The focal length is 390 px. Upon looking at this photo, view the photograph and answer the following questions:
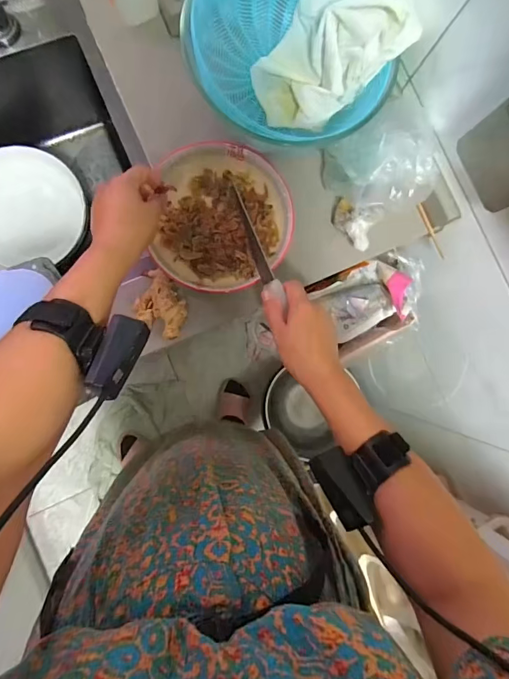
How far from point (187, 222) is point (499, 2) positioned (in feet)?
1.337

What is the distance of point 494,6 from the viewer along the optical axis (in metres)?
0.370

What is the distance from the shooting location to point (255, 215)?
1.743 feet

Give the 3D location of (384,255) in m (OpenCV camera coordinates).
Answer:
(0.218, -0.144, 0.646)

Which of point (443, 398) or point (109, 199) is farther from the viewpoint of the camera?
point (443, 398)

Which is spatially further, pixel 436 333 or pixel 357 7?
pixel 436 333

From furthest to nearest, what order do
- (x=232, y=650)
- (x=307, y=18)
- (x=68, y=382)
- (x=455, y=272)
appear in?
(x=455, y=272)
(x=307, y=18)
(x=68, y=382)
(x=232, y=650)

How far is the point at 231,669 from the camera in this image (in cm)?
22.9

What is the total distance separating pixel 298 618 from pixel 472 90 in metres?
0.549

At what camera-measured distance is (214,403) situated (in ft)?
4.323

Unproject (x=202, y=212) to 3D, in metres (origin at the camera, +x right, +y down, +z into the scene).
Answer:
(-0.072, -0.178, 0.522)

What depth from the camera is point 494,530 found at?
2.460 feet

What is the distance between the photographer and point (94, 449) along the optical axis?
125.8 cm

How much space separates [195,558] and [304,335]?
23.1cm

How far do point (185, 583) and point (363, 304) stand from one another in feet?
1.604

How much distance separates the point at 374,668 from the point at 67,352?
0.942ft

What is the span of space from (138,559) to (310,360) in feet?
0.791

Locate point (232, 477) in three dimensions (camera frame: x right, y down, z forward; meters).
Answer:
(-0.026, 0.156, 0.457)

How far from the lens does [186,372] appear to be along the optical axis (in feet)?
4.275

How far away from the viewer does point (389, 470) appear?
14.90 inches

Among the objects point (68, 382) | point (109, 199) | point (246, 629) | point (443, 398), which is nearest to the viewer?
point (246, 629)

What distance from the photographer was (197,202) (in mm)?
521

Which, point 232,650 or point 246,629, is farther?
point 246,629
